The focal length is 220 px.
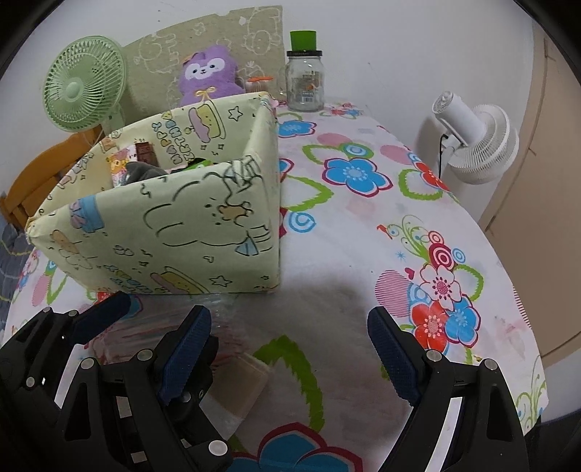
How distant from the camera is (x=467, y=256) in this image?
0.16 meters

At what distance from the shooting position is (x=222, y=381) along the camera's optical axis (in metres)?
0.10

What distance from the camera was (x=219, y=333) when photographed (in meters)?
0.14

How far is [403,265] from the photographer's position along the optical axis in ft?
0.52

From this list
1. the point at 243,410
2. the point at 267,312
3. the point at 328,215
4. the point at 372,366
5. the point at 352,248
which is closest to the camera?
the point at 243,410

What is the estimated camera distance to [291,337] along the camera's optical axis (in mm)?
132

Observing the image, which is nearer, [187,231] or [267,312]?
[187,231]

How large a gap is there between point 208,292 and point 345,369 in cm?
10.2

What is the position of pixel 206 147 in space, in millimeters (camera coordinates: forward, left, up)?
(202, 84, 104)

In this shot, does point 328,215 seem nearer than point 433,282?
No

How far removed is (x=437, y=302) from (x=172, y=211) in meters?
0.18

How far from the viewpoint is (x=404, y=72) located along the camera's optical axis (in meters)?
0.43

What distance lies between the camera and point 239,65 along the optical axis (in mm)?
407

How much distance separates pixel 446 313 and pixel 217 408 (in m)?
0.16

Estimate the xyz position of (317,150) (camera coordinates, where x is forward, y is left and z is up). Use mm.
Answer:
(281, -39, 134)

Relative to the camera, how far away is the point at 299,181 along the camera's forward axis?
9.23 inches

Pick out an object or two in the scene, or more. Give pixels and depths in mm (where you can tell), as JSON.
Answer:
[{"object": "purple plush", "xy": [208, 74], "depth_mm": 338}, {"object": "clear wrapper", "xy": [241, 381]}, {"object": "green lid", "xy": [304, 41]}, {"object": "green desk fan", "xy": [84, 85]}, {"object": "white fan", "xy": [472, 142]}, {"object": "flowered tablecloth", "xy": [348, 275], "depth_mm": 158}]

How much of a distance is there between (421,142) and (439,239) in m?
0.66
